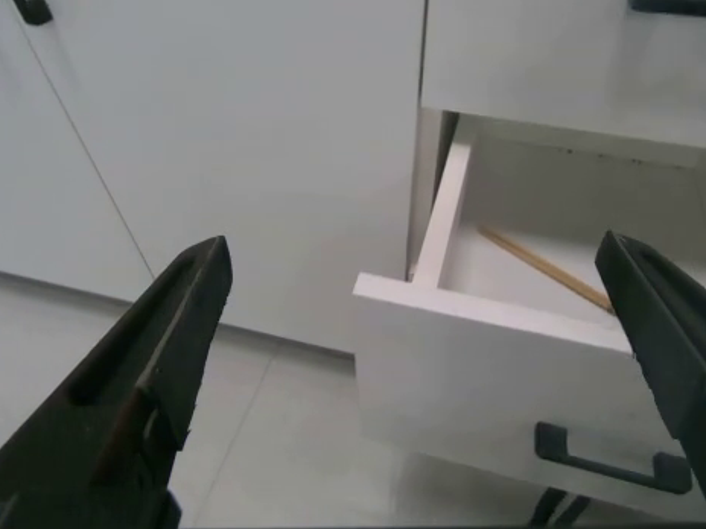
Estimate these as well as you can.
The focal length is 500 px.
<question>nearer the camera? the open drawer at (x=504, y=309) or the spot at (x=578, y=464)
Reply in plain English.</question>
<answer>That would be the open drawer at (x=504, y=309).</answer>
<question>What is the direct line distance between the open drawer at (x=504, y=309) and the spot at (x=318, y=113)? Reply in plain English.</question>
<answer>Just about 26.3 cm.</answer>
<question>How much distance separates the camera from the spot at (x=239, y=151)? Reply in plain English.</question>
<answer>The camera is 51.2 cm from the spot at (x=239, y=151).</answer>
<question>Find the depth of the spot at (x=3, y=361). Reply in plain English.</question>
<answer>Somewhere near 83.4 cm.</answer>
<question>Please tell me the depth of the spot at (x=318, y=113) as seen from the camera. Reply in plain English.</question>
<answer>It's 45.1 cm away.</answer>
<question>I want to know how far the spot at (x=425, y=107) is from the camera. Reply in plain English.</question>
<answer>It's 41.8 cm away.</answer>
